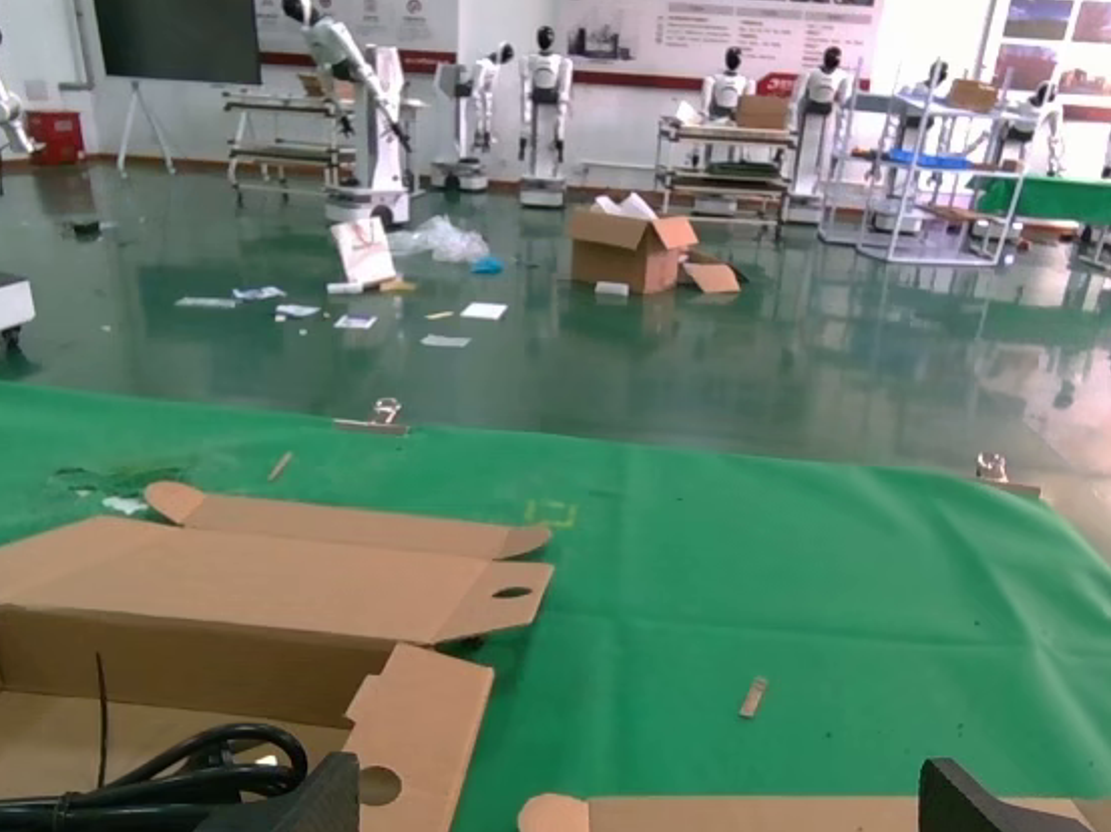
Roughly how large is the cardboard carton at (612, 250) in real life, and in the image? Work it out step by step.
Real size: about 56.6 cm
Edge pixels: (573, 247), (677, 256)
Apparent size = sqrt((677 - 573)^2 + (256 - 247)^2) = 104 px
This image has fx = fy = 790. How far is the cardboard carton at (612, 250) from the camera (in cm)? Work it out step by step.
Depth = focal length * real size / apparent size = 790 * 56.6 / 104 = 429.9 cm
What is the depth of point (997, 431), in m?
2.98
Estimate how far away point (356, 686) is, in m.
0.40
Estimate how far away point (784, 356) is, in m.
3.58
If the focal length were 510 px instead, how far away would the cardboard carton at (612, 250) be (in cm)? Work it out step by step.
Depth = focal length * real size / apparent size = 510 * 56.6 / 104 = 277.6 cm
